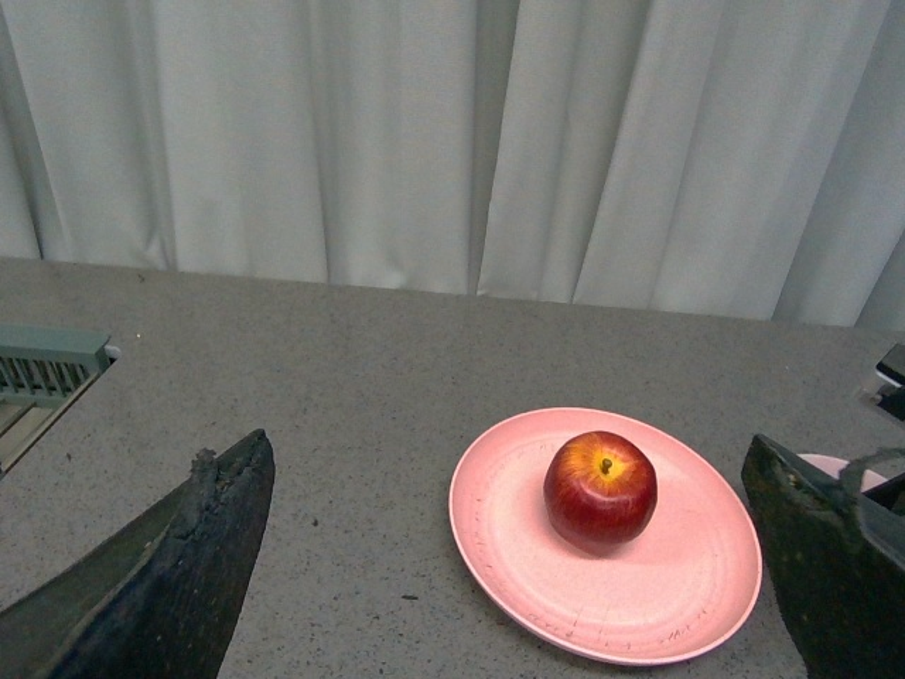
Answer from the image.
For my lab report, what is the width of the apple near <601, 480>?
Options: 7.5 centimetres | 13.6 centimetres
7.5 centimetres

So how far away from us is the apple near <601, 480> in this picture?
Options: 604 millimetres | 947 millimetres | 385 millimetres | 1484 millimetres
385 millimetres

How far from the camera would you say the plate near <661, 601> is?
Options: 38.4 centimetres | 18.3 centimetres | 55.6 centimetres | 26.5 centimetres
38.4 centimetres

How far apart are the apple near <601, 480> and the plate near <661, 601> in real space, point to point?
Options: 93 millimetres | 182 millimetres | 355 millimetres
93 millimetres

